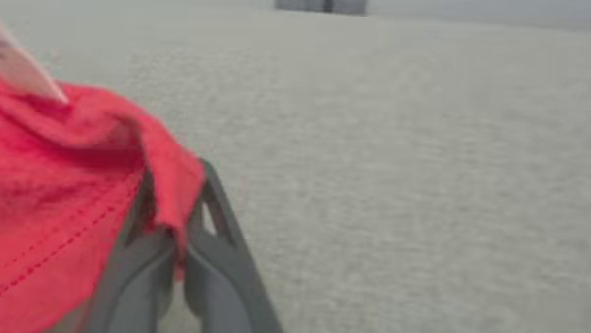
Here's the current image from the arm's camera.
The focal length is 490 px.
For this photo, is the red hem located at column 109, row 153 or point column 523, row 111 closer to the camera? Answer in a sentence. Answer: Between point column 523, row 111 and the red hem located at column 109, row 153, the nearer to the camera turns out to be the red hem located at column 109, row 153.
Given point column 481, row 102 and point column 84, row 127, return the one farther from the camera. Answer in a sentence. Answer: Comparing point column 481, row 102 with point column 84, row 127, the object at greater depth is point column 481, row 102.
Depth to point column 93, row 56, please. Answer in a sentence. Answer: Point column 93, row 56 sits 27.6 cm from the camera.
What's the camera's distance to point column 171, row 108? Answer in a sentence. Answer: As far as I can tell, point column 171, row 108 is 23.6 cm from the camera.
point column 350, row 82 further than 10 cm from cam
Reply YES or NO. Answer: YES
